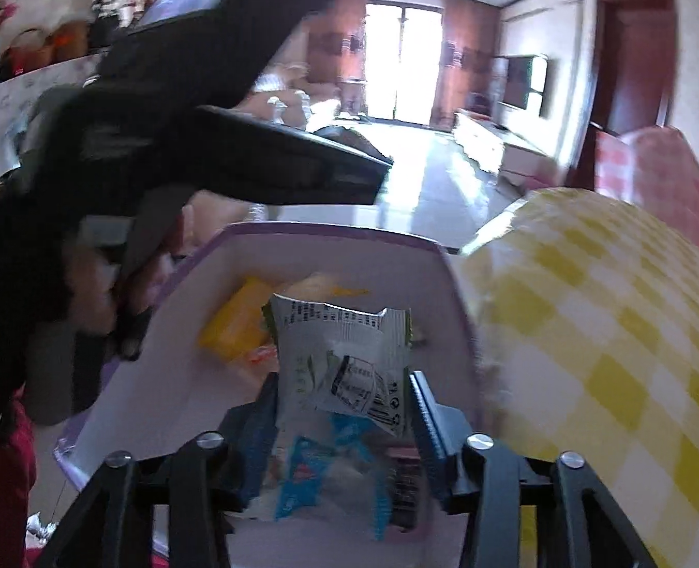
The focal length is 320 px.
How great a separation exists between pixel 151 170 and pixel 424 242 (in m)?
0.303

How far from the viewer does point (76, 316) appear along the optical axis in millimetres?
83

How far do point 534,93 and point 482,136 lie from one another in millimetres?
858

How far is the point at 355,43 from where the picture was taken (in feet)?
13.391

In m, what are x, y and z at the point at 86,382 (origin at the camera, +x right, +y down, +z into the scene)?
(-0.111, 0.040, 0.096)

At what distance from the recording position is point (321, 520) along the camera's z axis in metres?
0.186

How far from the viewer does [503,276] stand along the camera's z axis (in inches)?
10.41

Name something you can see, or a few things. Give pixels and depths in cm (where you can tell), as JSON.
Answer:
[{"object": "yellow packet", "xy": [235, 326], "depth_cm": 30.8}, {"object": "yellow check cloth", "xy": [628, 320]}]

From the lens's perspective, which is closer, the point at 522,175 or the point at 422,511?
the point at 422,511

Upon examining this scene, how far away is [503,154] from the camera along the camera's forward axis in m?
2.654

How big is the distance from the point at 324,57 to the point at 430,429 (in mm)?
5685

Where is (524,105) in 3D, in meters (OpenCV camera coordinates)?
(2.033, -2.109, 2.881)

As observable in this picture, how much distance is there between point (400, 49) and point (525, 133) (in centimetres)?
256.2

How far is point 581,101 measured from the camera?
1.829 metres

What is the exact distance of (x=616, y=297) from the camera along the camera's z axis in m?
0.255

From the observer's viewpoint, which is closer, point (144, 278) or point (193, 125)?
point (193, 125)

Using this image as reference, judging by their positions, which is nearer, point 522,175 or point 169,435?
point 169,435

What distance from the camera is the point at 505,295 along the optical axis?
0.804 feet
